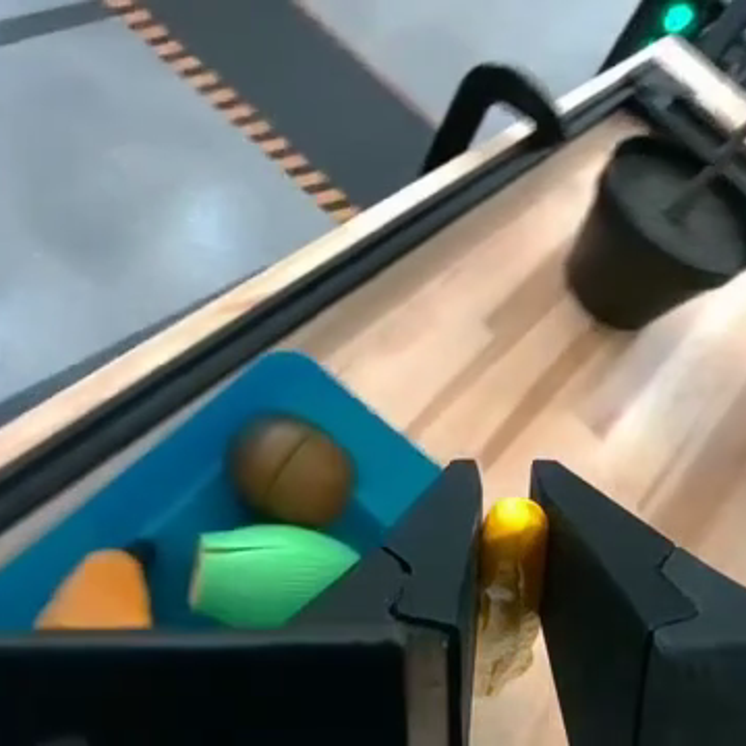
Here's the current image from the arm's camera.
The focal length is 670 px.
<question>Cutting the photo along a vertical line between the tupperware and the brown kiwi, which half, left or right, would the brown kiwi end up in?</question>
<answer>Right</answer>
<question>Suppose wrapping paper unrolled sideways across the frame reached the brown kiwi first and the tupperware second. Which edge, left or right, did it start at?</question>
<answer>Right</answer>
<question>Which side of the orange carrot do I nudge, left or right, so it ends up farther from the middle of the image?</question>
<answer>Right</answer>
